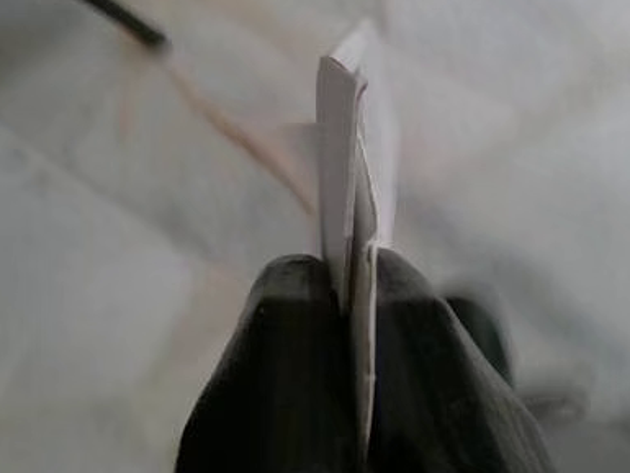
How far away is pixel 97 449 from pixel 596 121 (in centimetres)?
61.3

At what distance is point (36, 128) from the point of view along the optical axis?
797mm

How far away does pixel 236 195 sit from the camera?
2.310ft

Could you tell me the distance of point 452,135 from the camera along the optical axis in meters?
0.68

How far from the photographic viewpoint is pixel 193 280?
0.70 metres

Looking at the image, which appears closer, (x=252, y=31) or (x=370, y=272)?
(x=370, y=272)

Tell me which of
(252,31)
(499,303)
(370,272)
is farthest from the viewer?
(252,31)

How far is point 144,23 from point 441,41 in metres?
0.33

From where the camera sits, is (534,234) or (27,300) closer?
(534,234)

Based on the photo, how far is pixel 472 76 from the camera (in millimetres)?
688

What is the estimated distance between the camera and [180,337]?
2.276 ft

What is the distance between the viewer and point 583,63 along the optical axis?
26.62 inches

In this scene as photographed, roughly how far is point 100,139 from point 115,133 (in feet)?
0.07

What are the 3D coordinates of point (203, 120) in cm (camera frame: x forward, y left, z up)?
(73.8, 12.6, 13.0)

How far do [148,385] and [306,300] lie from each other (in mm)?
664

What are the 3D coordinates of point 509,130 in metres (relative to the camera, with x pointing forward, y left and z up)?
(0.672, -0.194, 0.106)

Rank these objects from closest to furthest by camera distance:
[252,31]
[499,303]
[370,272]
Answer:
[370,272] < [499,303] < [252,31]

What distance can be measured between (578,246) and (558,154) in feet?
0.30

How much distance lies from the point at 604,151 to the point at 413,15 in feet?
0.79

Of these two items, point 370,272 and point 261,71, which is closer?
point 370,272

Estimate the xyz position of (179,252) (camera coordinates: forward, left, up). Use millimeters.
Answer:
(711, 148, -18)

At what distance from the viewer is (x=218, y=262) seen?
69.6 cm

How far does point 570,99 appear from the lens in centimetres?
67.0
